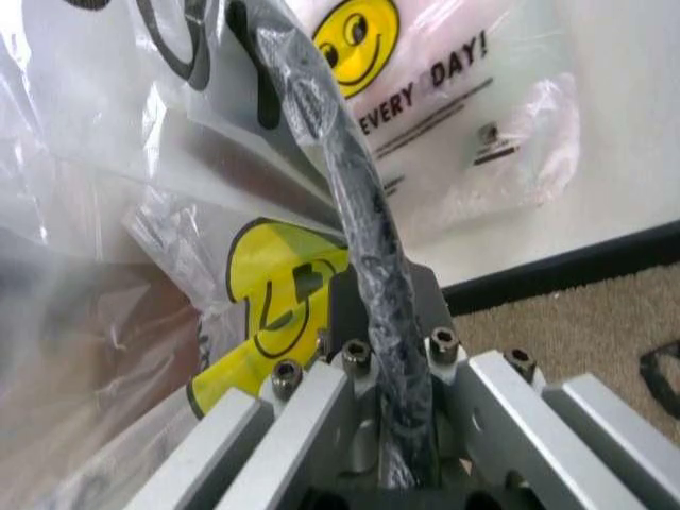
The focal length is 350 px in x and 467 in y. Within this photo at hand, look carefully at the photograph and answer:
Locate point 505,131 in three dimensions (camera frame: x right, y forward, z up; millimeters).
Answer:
(148, 301, 84)

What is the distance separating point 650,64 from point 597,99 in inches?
1.56

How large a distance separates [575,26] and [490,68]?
0.289 feet

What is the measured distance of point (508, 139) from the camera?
30.2 cm

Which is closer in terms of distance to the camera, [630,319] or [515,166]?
[515,166]

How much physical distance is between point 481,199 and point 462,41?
11.4cm

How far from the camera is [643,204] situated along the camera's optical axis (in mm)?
374

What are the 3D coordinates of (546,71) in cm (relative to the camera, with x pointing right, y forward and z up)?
(16.4, 26.6, 11.0)

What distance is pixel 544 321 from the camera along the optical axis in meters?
0.462

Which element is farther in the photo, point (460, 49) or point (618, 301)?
point (618, 301)

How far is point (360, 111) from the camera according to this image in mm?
346

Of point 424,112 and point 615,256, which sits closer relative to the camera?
point 424,112

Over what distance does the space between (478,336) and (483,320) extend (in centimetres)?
2.1

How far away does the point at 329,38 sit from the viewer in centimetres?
32.1

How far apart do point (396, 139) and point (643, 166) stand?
257 millimetres

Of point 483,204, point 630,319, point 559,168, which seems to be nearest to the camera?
point 559,168

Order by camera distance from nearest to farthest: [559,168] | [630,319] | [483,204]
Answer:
[559,168] → [483,204] → [630,319]

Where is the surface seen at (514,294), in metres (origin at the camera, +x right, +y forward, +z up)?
(0.255, 0.494, -0.039)

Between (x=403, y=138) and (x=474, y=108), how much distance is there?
0.227 feet

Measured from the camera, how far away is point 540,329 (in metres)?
0.460

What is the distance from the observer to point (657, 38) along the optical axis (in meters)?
0.290

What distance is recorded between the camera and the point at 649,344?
0.381 metres

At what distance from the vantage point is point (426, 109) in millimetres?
321
